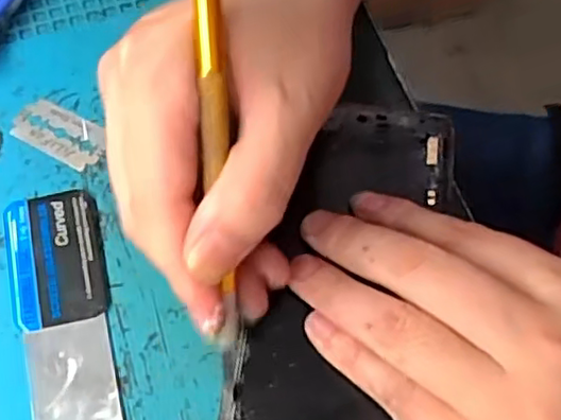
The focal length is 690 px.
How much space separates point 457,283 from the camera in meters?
0.21

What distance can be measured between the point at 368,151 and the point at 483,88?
3.940 ft

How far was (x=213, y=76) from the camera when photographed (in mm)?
201

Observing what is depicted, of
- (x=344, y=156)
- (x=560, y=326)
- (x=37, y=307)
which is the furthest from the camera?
(x=344, y=156)

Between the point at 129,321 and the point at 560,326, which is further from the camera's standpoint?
the point at 129,321

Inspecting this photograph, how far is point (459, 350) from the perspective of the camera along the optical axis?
0.672 ft

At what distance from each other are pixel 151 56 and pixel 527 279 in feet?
0.42

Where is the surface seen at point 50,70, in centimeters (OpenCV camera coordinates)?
(-10.2, -6.2, 30.1)

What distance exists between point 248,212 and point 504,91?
1.32 m

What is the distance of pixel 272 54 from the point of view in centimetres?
21.2

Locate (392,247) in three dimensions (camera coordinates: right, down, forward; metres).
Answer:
(0.036, 0.012, 0.227)

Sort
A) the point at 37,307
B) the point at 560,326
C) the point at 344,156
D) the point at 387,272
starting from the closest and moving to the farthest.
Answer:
the point at 560,326
the point at 387,272
the point at 37,307
the point at 344,156

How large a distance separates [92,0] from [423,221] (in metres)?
0.19

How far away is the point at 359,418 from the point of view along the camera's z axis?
0.23m

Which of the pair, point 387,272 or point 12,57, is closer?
point 387,272

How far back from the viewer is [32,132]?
286mm

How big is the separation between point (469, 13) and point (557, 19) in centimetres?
20.0

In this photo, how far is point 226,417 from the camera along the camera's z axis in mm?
232

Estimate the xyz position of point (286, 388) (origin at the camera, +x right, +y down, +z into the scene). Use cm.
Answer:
(0.2, 6.1, 23.7)

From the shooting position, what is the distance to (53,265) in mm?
256

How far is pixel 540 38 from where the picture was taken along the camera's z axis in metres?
1.40

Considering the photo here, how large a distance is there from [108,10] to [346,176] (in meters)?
0.14

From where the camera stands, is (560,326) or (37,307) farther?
(37,307)
